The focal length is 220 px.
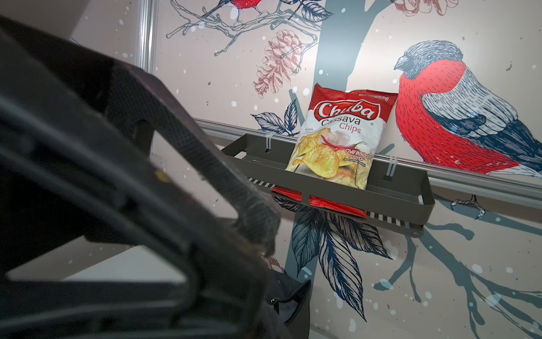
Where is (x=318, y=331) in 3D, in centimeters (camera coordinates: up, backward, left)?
(-38.8, -57.9, -12.3)

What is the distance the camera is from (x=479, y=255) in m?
0.470

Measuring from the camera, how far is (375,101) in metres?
0.470

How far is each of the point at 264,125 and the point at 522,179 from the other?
55.7 cm

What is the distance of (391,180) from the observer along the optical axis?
46.0 centimetres

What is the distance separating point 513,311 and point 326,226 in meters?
0.400

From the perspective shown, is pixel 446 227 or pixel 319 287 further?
pixel 319 287

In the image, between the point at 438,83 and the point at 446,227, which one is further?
the point at 446,227

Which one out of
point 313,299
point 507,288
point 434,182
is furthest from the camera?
point 313,299

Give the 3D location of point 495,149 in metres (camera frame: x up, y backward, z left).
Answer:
(0.036, -0.434, -0.444)

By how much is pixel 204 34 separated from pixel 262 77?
8.68 inches

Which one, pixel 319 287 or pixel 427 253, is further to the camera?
pixel 319 287

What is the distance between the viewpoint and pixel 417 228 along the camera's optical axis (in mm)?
369

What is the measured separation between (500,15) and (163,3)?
835 mm

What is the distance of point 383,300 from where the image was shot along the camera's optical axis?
551 millimetres

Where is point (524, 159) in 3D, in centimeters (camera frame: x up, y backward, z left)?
(1.7, -41.7, -48.3)

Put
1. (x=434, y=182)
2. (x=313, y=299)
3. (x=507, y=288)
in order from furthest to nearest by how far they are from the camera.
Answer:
(x=313, y=299), (x=507, y=288), (x=434, y=182)

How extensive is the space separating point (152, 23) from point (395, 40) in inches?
27.37

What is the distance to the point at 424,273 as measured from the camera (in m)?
0.514

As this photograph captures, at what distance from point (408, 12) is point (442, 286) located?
566 mm

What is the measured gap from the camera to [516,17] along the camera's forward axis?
39.7 cm

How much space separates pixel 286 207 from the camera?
24.85 inches

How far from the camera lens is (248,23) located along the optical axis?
601 millimetres
